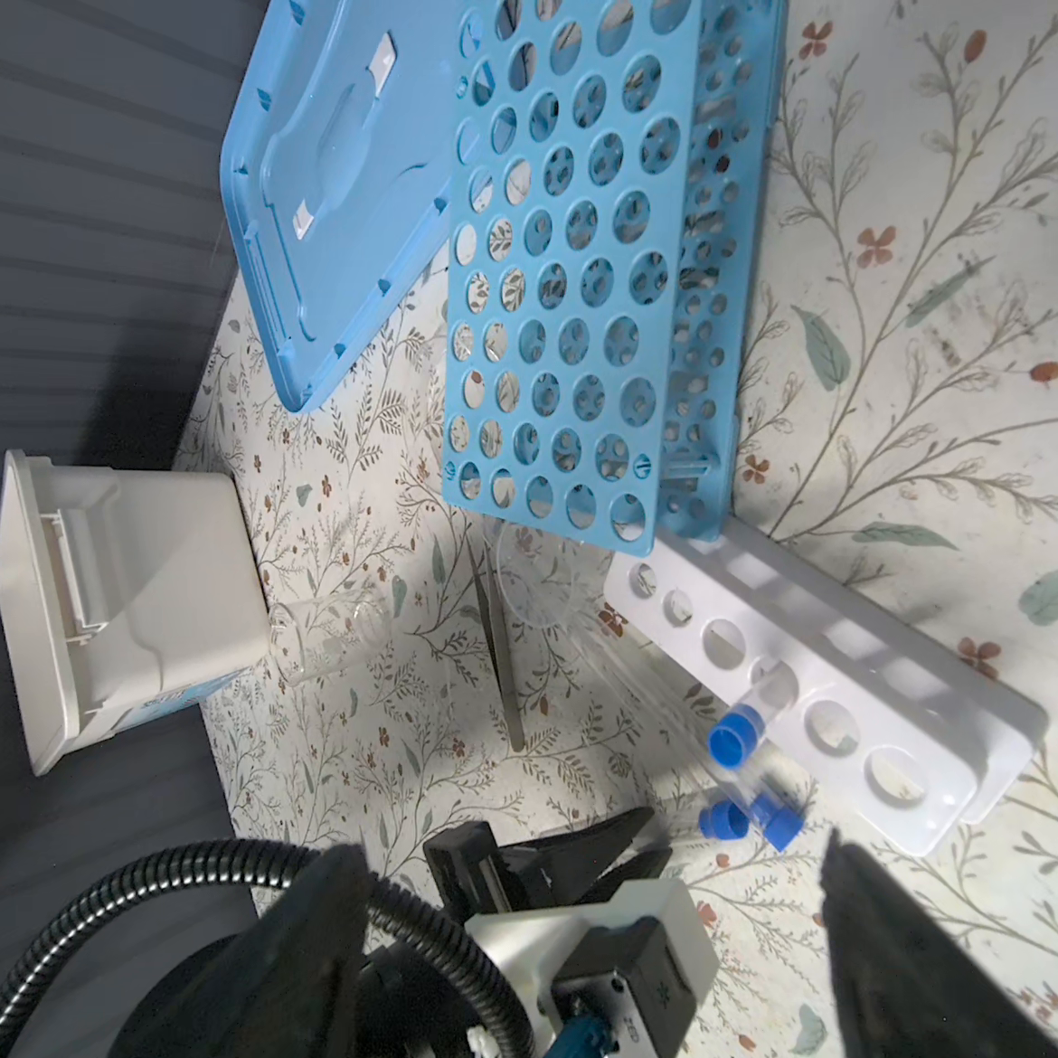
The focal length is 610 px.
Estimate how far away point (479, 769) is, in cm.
41.4
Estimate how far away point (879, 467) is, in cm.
22.5
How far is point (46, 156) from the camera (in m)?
0.47
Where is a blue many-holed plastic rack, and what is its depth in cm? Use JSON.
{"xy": [617, 99], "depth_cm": 21.2}
